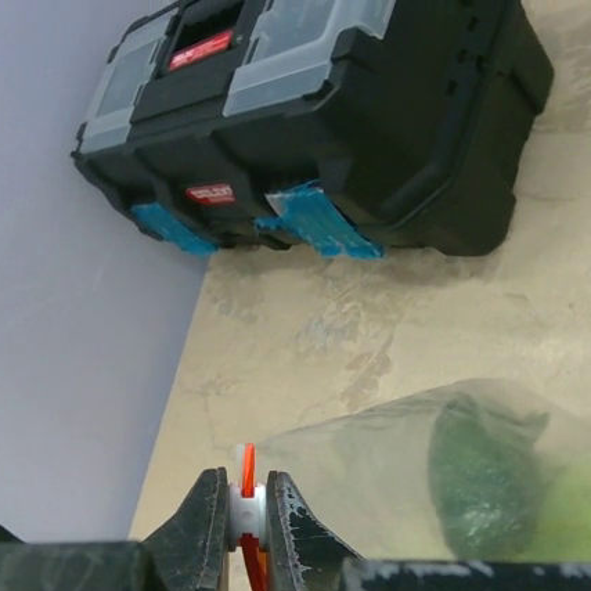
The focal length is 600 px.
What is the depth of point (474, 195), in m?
0.422
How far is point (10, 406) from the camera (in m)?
0.631
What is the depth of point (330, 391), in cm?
54.8
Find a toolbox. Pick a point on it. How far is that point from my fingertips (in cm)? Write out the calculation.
Where the fingertips would meet: at (248, 488), depth: about 14.6 cm
Toolbox: at (302, 121), depth: about 36.6 cm
Ahead = object depth - fingertip depth = 36.6 - 14.6 = 22.0 cm
Right of the fingertips: about 2.9 cm
Down from the fingertips: about -16.9 cm
Distance = sqrt(ahead^2 + right^2 + down^2) = sqrt(22.0^2 + 2.9^2 + (-16.9)^2) = 27.9 cm
